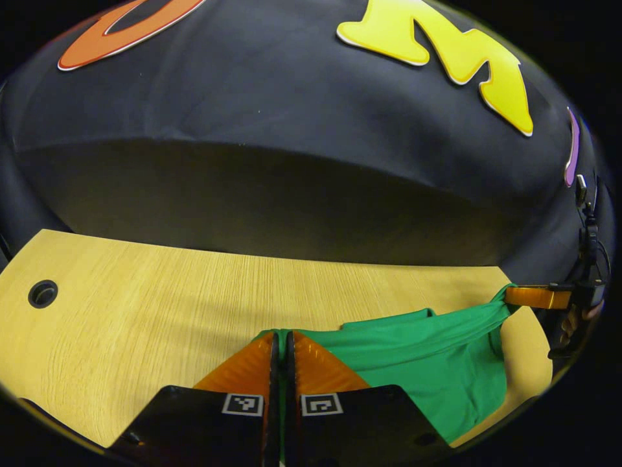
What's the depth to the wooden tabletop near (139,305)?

15.3cm

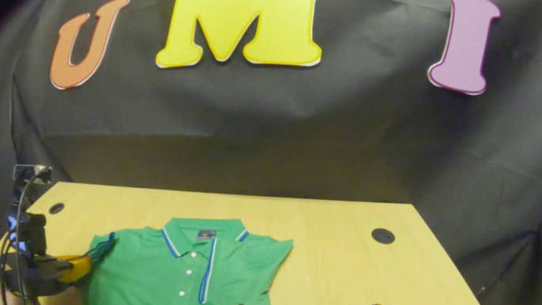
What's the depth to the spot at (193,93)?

50.0cm

